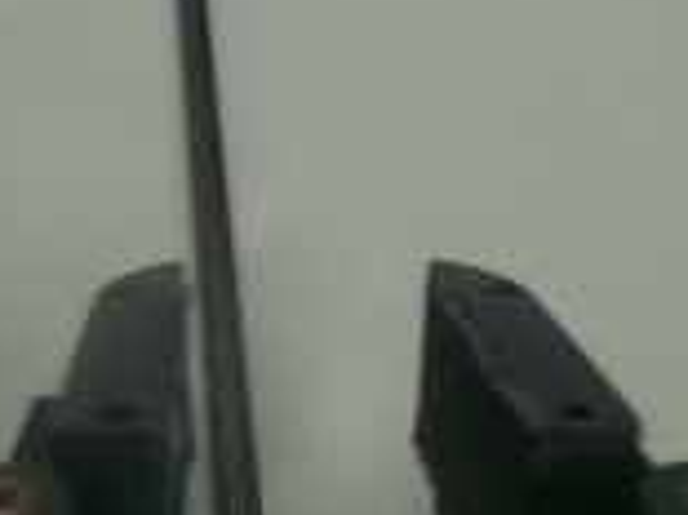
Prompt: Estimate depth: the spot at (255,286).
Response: about 14.4 centimeters

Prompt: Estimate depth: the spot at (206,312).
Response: about 13.7 centimeters

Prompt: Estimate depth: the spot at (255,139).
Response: about 15.8 centimeters

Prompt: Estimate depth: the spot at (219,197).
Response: about 14.9 centimeters

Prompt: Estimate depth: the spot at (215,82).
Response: about 16.1 centimeters

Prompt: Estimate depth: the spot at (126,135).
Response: about 15.0 centimeters

